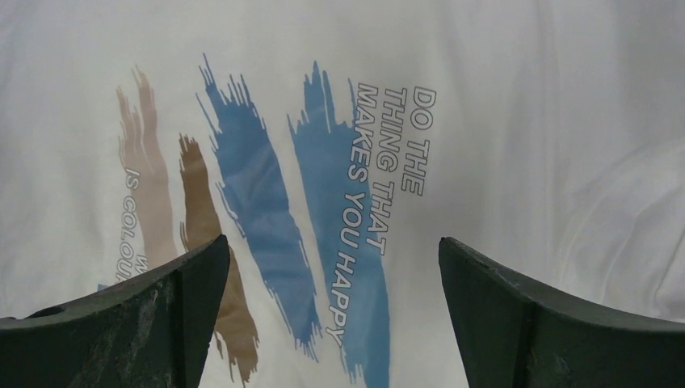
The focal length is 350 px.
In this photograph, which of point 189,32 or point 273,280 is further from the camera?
point 189,32

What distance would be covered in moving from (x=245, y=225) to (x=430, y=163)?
127mm

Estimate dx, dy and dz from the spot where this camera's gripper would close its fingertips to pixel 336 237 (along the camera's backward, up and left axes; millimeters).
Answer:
(-69, -5, 0)

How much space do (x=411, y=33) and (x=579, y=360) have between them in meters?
0.190

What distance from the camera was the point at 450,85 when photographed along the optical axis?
19.9 cm

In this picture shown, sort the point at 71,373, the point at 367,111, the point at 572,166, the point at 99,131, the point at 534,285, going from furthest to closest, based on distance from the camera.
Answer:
the point at 99,131 > the point at 367,111 > the point at 572,166 > the point at 534,285 > the point at 71,373

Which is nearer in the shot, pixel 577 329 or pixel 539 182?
pixel 577 329

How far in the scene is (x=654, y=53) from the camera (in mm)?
171

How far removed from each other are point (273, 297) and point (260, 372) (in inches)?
2.08

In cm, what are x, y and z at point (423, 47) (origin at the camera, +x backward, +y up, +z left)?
(-20.3, 8.7, -4.7)

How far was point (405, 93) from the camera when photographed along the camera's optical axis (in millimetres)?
206

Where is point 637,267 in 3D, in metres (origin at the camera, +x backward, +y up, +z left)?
(-0.173, -0.036, -0.148)

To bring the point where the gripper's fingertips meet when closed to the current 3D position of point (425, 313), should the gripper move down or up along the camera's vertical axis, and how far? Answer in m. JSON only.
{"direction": "down", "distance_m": 0.047}

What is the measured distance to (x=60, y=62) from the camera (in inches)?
11.37

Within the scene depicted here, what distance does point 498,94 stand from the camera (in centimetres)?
19.1

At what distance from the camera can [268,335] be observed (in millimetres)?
232

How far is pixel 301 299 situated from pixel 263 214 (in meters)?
0.061

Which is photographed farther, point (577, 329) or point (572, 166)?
point (572, 166)

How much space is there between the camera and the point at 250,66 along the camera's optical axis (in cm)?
23.6

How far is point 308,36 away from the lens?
0.224 m

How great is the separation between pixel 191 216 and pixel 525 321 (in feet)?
0.743

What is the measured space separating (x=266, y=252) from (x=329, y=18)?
0.513ft

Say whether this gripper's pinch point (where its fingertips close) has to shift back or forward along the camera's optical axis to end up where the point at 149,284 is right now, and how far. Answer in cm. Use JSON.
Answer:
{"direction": "back", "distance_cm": 5.7}

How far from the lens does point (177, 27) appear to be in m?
0.254

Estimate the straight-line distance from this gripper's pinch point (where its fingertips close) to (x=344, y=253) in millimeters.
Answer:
69

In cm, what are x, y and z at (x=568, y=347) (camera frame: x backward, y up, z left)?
(-6.5, -2.9, -4.3)

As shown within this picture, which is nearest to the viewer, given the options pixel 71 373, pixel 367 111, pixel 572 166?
pixel 71 373
